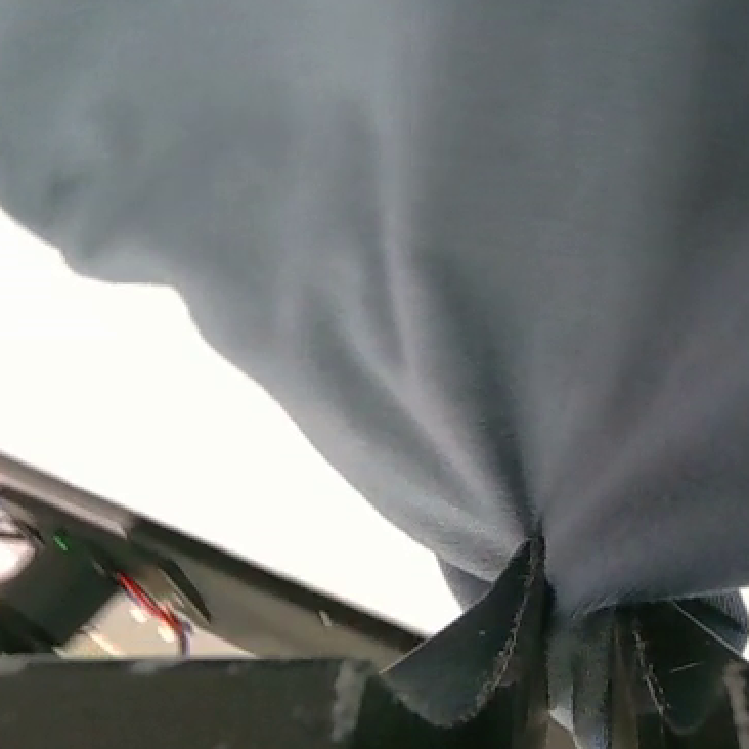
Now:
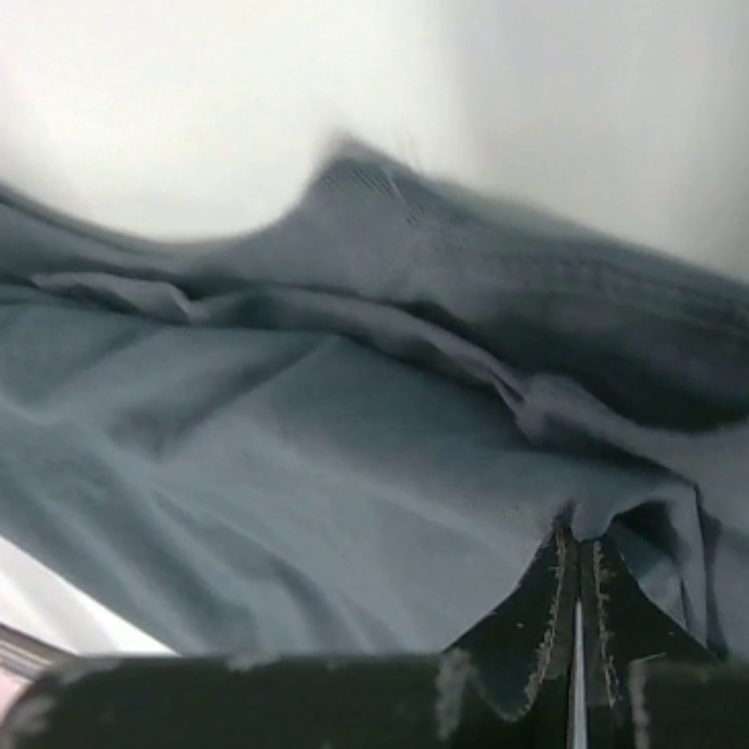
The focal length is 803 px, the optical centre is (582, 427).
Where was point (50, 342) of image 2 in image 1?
out of view
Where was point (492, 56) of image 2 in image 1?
out of view
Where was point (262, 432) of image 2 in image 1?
out of view
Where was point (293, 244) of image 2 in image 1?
out of view
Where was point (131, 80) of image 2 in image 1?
out of view
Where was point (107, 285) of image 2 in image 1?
out of view
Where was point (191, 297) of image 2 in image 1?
out of view
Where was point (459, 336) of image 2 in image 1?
out of view
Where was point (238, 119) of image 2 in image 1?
out of view
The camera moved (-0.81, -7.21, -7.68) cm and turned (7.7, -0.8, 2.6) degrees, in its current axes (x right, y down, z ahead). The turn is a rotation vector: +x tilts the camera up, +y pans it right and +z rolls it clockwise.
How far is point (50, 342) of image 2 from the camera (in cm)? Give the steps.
Same point in image 1: out of view, so can't triangulate
Estimated depth ≈ 23.7 cm
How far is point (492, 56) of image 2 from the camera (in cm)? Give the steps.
Same point in image 1: out of view, so can't triangulate
Estimated depth ≈ 15.6 cm
